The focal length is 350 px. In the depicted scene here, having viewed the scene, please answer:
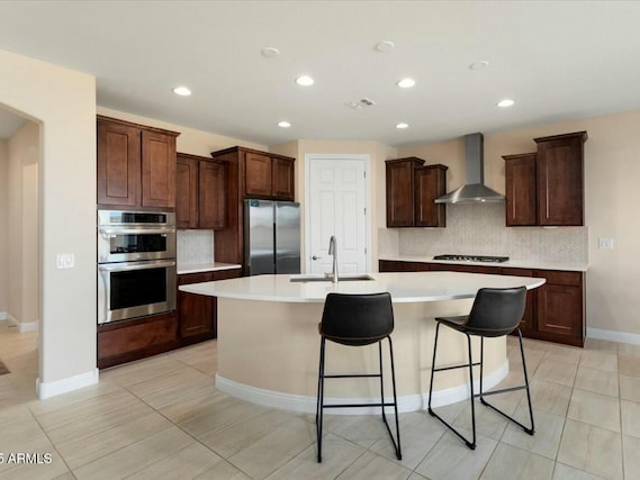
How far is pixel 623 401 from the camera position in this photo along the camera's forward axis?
8.69 feet

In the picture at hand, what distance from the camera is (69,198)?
10.0ft

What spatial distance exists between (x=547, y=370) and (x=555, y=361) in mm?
316

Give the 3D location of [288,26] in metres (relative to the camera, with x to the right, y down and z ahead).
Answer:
(-0.21, -1.47, 2.42)

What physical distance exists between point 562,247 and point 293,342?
12.8 feet

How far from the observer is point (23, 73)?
2.84m

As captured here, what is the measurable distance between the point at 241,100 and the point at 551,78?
9.98 ft

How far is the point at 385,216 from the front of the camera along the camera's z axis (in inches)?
223

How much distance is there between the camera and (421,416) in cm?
253

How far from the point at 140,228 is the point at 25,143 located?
8.49 feet

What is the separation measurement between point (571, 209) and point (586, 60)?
74.1 inches

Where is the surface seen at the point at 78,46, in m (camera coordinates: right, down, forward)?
(-1.82, -1.46, 2.71)

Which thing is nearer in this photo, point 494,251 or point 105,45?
point 105,45

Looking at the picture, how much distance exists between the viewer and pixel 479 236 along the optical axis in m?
5.17

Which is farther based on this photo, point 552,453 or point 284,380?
point 284,380

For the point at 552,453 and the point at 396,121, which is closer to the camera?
the point at 552,453

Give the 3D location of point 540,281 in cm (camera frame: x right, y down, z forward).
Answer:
(180, 34, 279)

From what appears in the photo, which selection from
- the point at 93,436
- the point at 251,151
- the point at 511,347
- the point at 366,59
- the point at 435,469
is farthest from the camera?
the point at 251,151

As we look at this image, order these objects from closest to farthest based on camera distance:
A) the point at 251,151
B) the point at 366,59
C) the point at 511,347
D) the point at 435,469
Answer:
the point at 435,469
the point at 366,59
the point at 511,347
the point at 251,151

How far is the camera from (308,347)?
2622mm

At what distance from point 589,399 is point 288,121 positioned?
164 inches

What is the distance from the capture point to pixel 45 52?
279cm

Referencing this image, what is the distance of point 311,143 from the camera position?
5367 millimetres
